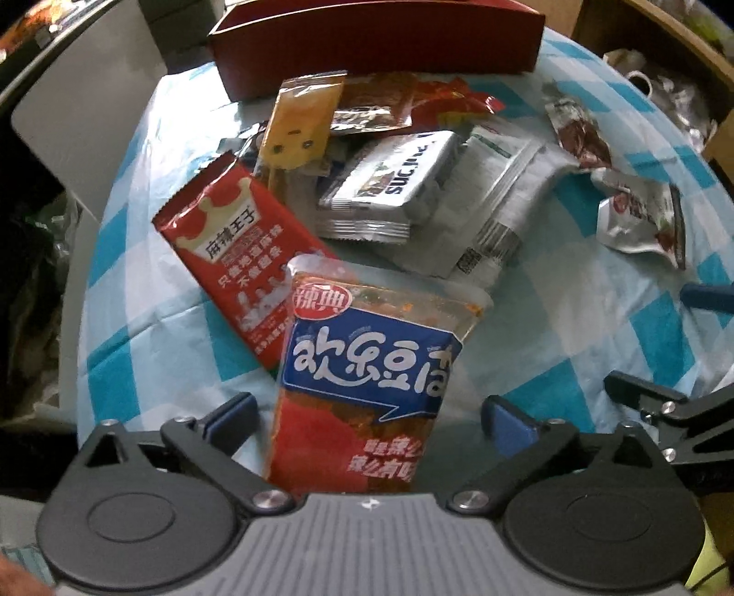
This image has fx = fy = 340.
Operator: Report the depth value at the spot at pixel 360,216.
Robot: 15.2 cm
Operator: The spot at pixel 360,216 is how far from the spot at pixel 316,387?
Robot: 7.9 cm
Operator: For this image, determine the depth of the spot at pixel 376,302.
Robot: 13.5 cm
